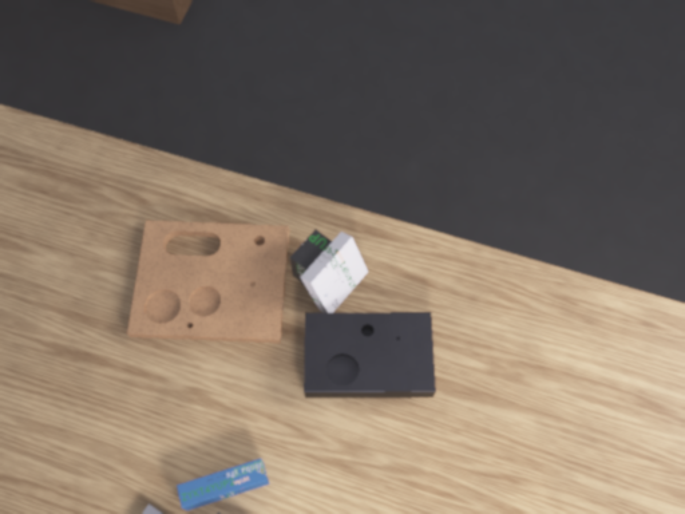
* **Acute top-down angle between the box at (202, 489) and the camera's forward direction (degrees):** 72 degrees
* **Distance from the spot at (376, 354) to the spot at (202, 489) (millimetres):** 256 millimeters
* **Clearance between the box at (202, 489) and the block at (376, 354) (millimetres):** 91 millimeters
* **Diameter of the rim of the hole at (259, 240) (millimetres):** 15 millimeters
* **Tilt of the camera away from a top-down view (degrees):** 24 degrees
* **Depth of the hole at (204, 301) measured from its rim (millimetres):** 7 millimeters
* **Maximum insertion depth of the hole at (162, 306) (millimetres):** 7 millimeters
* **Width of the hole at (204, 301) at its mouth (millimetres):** 42 millimeters
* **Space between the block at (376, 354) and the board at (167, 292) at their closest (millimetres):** 31 millimeters
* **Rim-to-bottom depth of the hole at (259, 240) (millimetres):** 13 millimeters
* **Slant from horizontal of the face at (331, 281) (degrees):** 68 degrees
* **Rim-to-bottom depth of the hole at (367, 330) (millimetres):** 21 millimeters
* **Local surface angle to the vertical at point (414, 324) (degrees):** 90 degrees
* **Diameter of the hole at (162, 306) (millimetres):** 47 millimeters
